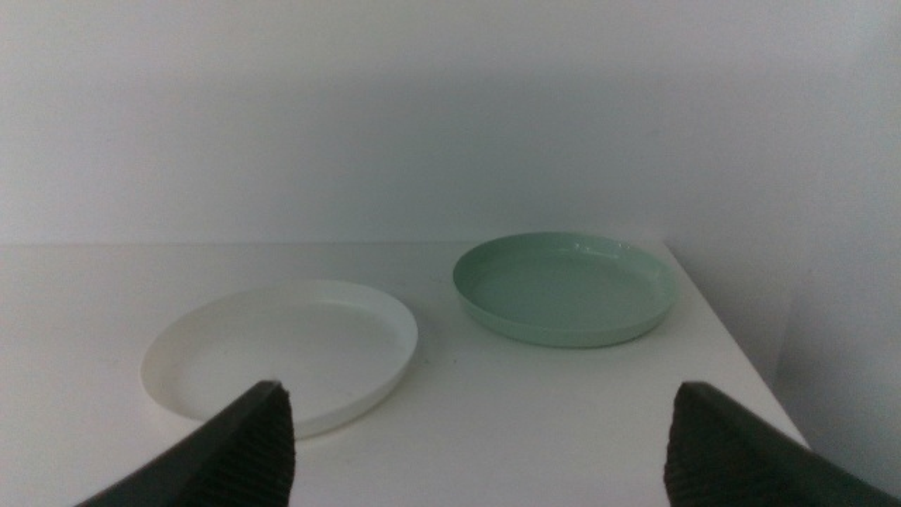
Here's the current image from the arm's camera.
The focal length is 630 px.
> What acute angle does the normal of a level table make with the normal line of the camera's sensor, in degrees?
~66°
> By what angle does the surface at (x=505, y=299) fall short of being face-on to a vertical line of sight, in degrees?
~0°
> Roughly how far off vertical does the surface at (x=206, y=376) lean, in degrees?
~89°
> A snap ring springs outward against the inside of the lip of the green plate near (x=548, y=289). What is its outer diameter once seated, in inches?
~7.0 inches
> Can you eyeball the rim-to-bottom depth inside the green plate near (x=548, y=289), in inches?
~0.7 inches
